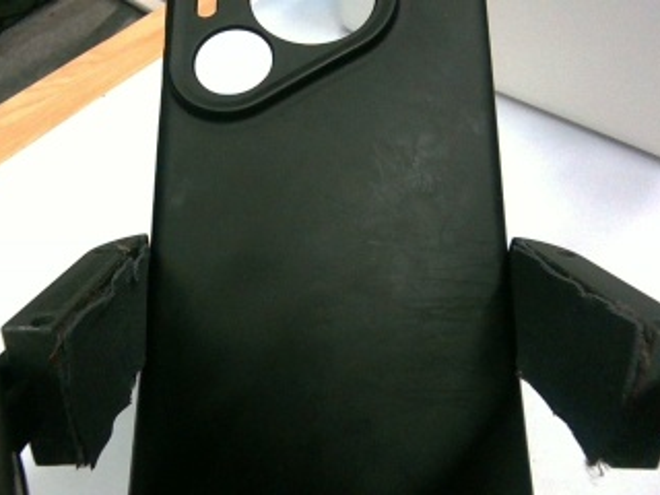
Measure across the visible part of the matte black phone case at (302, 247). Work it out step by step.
Physical size ~ 6.7 cm
Opposite edges: (153, 247), (504, 247)
Apparent size = 504 - 153 = 351 px
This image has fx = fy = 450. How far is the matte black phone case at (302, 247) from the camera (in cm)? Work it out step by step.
Distance from the camera = focal length * physical size / apparent size = 450 * 6.7 / 351 = 8.6 cm
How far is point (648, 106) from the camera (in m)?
0.240
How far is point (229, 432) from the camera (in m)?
0.078
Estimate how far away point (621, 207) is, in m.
0.245
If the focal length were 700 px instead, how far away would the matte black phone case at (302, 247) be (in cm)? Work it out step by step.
Distance from the camera = focal length * physical size / apparent size = 700 * 6.7 / 351 = 13.4 cm
